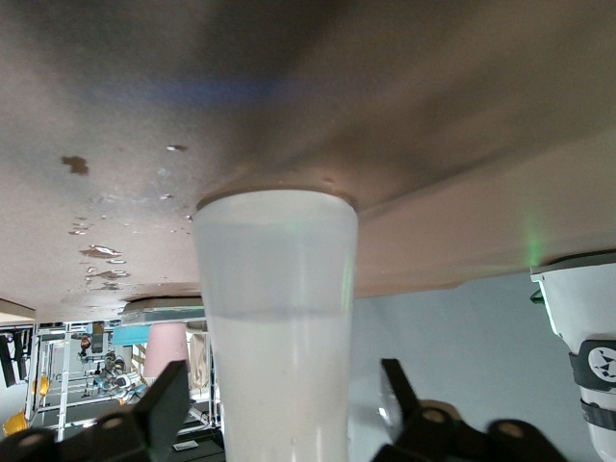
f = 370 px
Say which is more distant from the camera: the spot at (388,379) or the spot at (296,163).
The spot at (388,379)
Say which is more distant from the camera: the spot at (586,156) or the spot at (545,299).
The spot at (545,299)
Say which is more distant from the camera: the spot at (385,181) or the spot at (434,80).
The spot at (385,181)
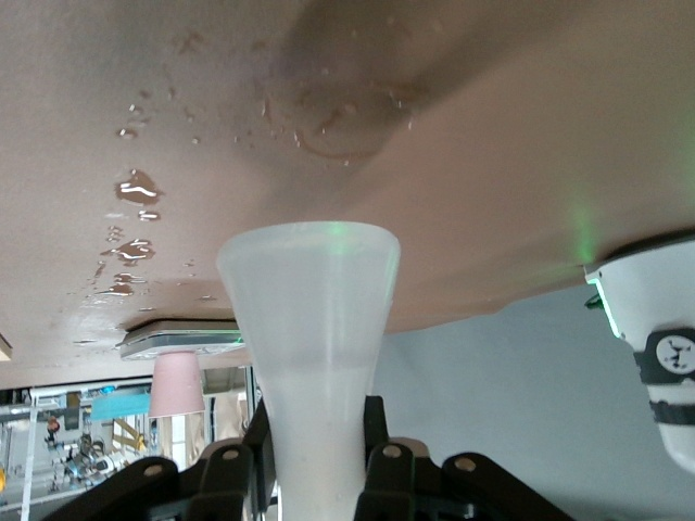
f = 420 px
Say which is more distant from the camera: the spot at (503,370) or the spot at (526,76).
The spot at (503,370)
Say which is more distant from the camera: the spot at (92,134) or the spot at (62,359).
The spot at (62,359)
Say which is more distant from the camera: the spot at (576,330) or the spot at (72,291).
The spot at (576,330)
